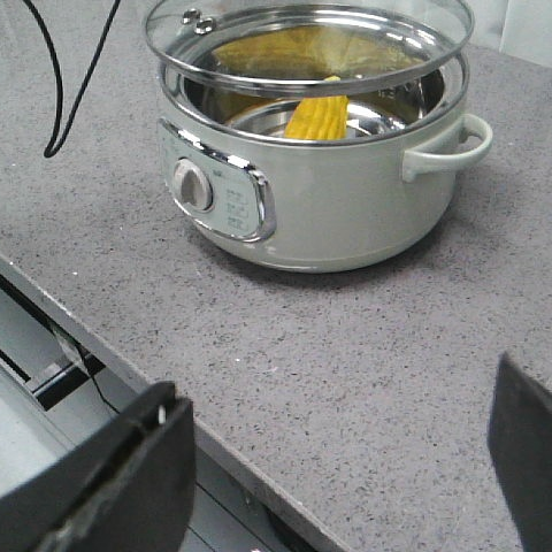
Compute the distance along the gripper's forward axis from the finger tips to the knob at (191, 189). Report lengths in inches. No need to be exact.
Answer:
Approximately 12 in
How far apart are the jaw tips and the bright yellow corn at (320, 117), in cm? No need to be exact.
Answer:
Approximately 38 cm
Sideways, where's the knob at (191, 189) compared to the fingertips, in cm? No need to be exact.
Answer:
Left 10 cm
